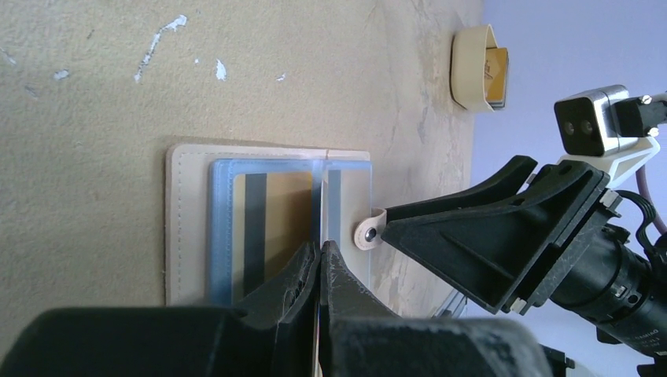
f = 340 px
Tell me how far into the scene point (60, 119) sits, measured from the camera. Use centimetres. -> 8.7cm
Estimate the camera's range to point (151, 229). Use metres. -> 0.111m
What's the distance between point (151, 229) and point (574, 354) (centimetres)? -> 76.5cm
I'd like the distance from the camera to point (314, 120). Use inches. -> 7.3in
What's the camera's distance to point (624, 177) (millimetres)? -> 201mm
